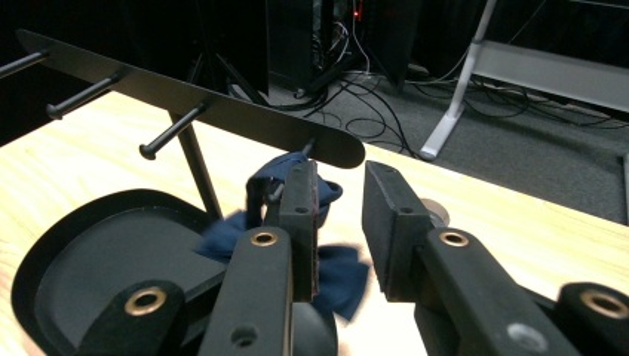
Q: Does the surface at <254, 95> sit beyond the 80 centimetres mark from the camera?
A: Yes.
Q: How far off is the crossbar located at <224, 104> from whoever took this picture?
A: Roughly 16.6 centimetres.
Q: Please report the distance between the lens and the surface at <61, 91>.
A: Roughly 96.8 centimetres.
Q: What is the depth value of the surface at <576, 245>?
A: Roughly 32.0 centimetres.
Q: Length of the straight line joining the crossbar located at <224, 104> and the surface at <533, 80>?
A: Roughly 153.1 centimetres.
